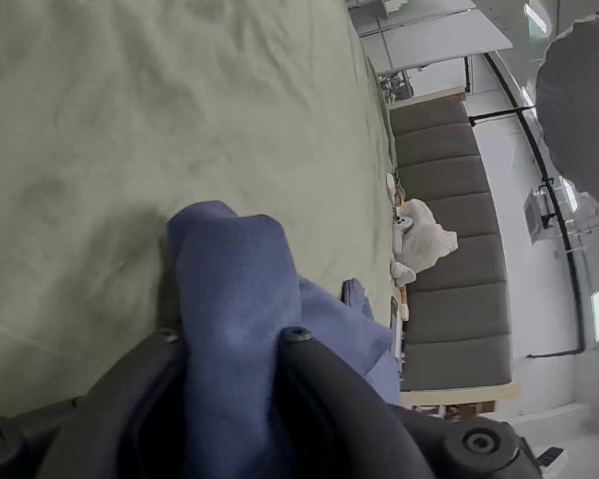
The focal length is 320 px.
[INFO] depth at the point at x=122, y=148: 92 mm.
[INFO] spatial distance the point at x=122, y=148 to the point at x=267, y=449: 104 mm.
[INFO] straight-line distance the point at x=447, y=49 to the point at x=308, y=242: 3116 mm.
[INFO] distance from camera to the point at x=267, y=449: 76 mm.
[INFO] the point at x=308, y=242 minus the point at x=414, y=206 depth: -666 mm.
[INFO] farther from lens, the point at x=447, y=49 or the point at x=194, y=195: The point at x=447, y=49.
